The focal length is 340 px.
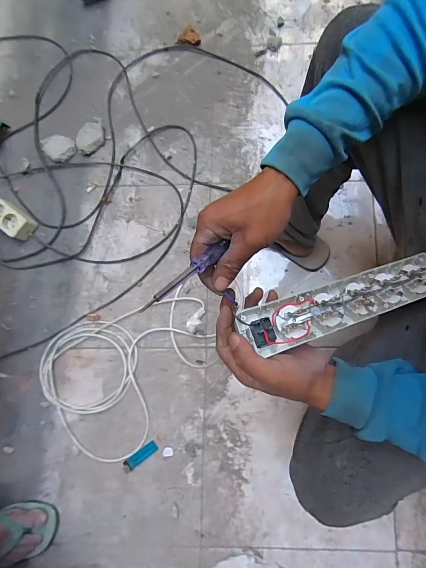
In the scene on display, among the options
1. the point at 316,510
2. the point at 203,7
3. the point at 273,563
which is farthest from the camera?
the point at 203,7

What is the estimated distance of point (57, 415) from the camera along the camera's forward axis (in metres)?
0.841

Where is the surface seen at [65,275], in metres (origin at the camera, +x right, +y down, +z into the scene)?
(-0.338, -0.029, 0.890)

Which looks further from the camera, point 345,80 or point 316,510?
point 316,510

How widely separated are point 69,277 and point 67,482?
447 mm

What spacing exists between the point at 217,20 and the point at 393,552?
1345mm

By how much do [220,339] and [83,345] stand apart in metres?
0.581

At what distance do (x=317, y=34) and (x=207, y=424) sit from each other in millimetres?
1007

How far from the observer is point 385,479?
360 mm

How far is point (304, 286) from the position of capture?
29.44 inches

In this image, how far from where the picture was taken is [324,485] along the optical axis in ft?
1.211

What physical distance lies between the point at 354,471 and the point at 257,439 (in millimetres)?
399

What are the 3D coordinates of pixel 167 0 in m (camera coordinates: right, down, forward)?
(-0.117, -0.803, 0.935)

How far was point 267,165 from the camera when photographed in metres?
0.302

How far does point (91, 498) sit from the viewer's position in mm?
801

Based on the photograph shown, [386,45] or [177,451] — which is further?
[177,451]

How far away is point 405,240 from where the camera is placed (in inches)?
17.02

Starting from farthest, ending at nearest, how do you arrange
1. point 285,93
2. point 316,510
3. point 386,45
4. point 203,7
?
point 203,7 → point 285,93 → point 316,510 → point 386,45

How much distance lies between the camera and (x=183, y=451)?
77.1 centimetres

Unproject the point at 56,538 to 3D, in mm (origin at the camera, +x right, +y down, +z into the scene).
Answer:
(-307, 523, 807)

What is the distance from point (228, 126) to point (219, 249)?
64.6cm

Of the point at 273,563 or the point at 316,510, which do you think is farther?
the point at 273,563

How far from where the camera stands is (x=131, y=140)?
0.898 meters
